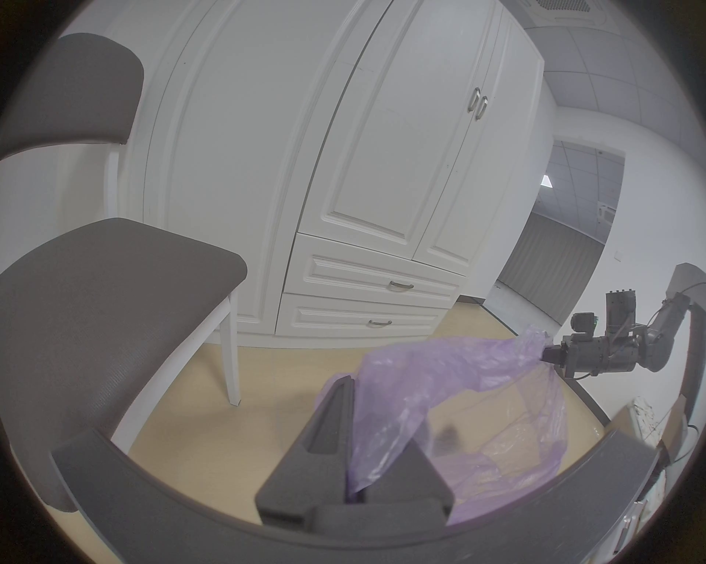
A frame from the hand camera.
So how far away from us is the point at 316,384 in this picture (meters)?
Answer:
0.597
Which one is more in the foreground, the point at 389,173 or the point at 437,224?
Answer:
point at 389,173
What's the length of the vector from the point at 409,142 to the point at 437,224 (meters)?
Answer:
0.290
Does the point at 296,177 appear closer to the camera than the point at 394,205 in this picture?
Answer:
yes
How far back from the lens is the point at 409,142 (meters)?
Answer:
0.435
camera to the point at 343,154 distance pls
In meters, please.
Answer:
0.405
